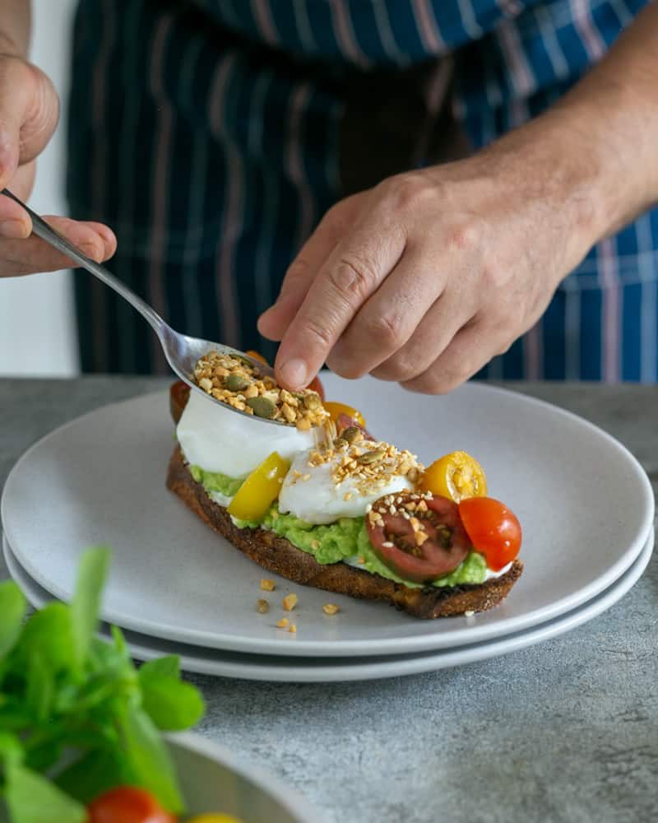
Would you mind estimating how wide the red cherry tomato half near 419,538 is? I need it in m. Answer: roughly 0.039 m
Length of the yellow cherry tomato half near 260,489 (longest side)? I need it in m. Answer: roughly 0.031 m
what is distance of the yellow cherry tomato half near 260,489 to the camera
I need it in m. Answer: roughly 0.676 m
